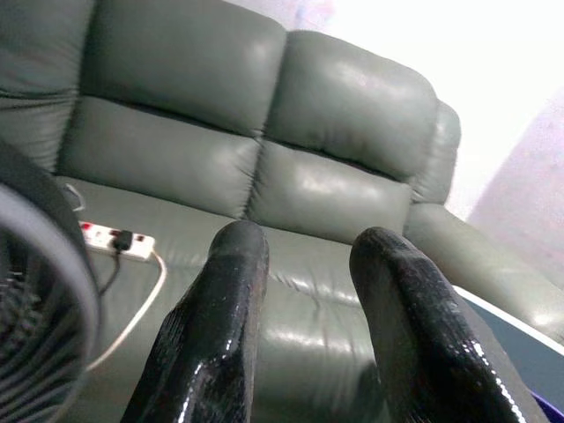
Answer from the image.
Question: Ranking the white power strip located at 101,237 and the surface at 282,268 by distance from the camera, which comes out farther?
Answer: the surface at 282,268

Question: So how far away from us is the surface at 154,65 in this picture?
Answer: 91.0 cm

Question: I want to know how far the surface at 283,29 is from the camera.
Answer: 105.4 cm

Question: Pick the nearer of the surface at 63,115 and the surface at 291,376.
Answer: the surface at 291,376

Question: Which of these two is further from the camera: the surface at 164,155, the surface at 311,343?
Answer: the surface at 164,155

